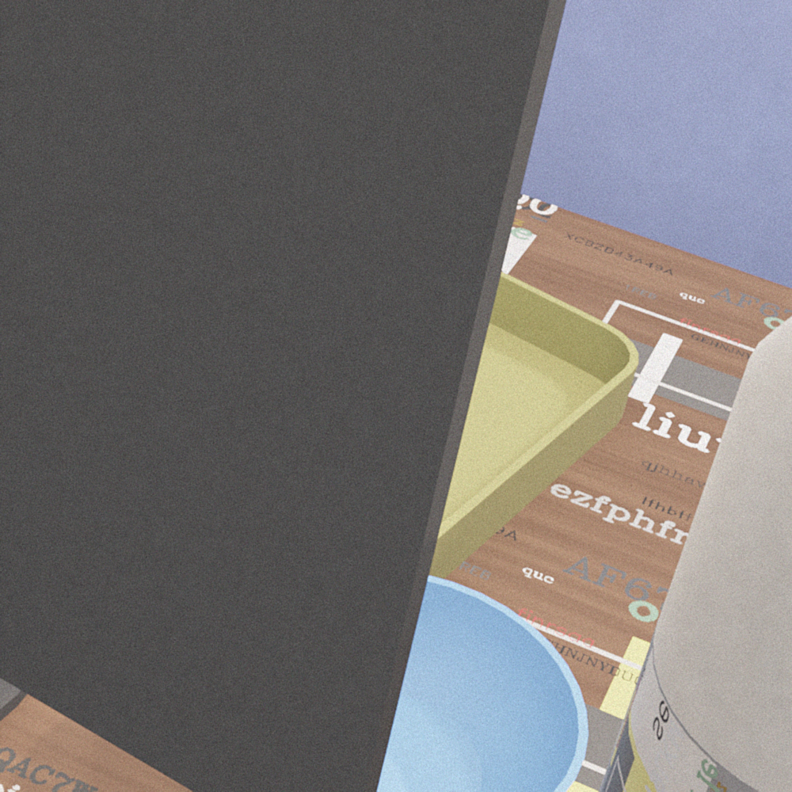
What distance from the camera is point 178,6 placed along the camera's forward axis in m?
0.332

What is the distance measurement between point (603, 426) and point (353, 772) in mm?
363

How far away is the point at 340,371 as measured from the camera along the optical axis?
1.154ft

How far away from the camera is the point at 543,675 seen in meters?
0.586

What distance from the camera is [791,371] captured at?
14.14 inches

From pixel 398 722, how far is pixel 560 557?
0.121 meters

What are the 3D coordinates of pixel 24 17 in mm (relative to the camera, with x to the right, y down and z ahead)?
(-74, -76, 352)

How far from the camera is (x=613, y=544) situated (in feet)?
2.279

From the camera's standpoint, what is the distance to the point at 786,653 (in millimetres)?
365

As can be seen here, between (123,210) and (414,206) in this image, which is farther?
(123,210)

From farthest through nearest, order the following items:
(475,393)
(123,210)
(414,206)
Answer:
1. (475,393)
2. (123,210)
3. (414,206)

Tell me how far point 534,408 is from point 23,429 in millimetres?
377

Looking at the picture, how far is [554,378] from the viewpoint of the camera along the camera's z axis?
0.778m

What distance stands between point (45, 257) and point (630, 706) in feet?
0.585

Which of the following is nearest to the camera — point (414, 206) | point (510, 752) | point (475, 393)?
point (414, 206)

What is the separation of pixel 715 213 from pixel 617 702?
0.563m

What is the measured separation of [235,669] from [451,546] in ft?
0.818

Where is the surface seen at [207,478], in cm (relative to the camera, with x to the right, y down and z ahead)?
(-4.1, 1.8, 38.5)

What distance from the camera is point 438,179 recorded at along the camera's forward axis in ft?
1.048

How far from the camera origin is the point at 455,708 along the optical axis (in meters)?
0.598

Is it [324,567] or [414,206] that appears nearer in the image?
[414,206]

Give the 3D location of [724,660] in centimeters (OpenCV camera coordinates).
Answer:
(7.1, 5.7, 37.9)

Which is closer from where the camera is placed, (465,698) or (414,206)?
(414,206)
